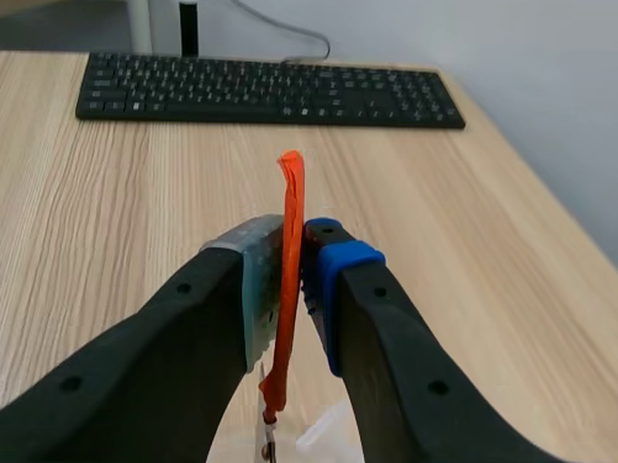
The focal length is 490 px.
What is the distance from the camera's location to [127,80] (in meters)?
0.512

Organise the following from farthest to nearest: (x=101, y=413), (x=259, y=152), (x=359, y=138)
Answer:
(x=359, y=138) > (x=259, y=152) > (x=101, y=413)

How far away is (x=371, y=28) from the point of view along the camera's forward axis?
0.692 m

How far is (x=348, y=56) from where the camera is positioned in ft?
2.419

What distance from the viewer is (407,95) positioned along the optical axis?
57.4cm

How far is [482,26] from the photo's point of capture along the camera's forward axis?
0.607m

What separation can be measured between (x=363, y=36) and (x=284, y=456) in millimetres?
608

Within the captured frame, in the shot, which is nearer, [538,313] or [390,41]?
[538,313]

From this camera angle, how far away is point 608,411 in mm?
312

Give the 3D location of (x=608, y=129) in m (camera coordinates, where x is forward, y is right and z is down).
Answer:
(0.591, 0.387, -0.131)

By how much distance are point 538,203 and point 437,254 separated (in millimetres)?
148

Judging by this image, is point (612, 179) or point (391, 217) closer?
point (391, 217)

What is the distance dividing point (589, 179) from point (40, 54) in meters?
0.707

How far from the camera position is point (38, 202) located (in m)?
0.395

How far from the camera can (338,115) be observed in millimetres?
525

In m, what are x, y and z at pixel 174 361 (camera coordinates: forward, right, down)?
(0.079, -0.021, 0.021)

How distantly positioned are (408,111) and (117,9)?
1.990ft

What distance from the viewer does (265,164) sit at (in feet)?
1.525

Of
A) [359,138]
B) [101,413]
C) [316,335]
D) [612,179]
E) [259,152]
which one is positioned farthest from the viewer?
[612,179]

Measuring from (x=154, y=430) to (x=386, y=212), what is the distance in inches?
14.77

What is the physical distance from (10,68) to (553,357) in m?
0.598

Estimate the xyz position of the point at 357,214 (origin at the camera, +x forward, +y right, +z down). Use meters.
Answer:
(0.428, 0.043, -0.015)

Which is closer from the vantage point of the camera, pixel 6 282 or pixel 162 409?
pixel 162 409
